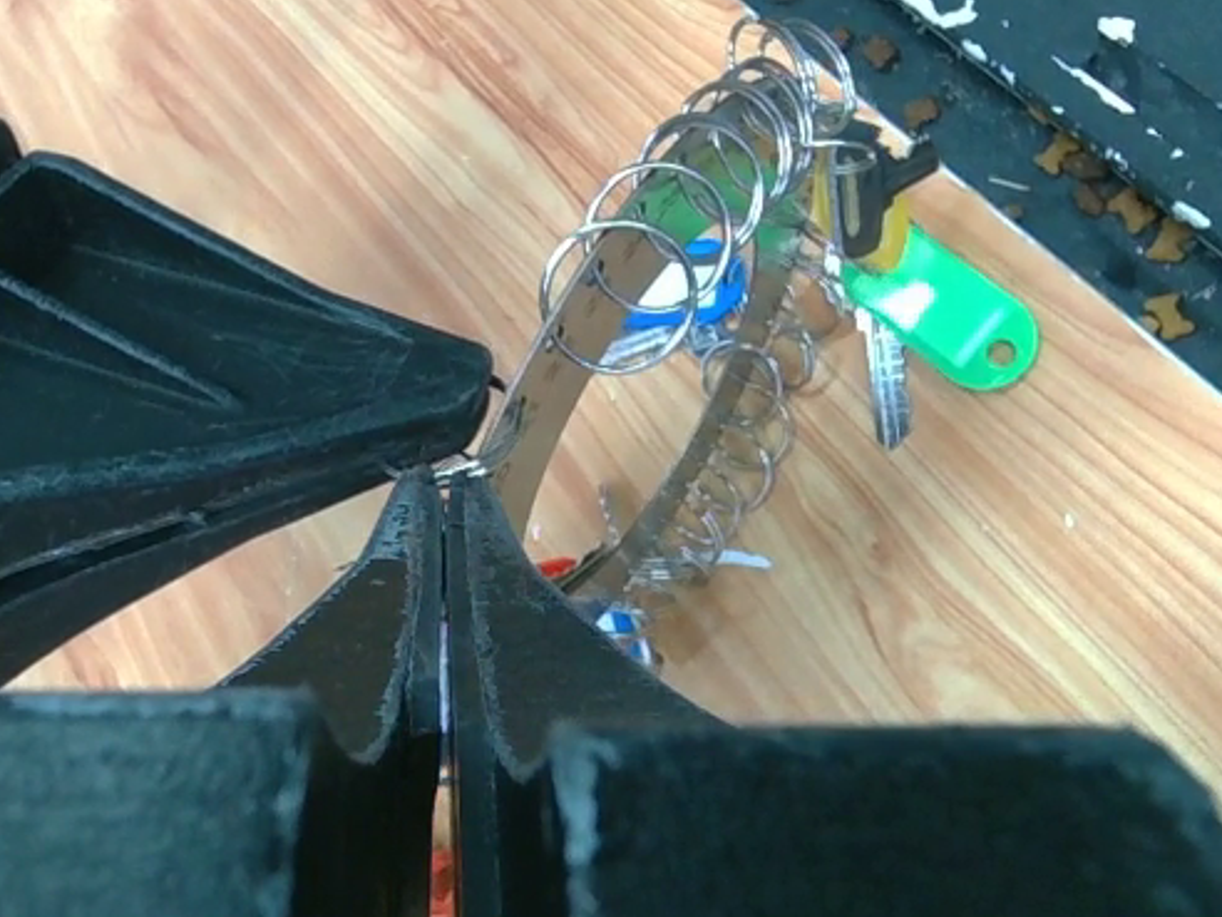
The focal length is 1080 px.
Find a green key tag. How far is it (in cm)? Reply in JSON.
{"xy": [957, 319], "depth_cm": 23.1}
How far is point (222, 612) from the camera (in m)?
0.405
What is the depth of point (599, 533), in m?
0.303
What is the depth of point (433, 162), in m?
0.345
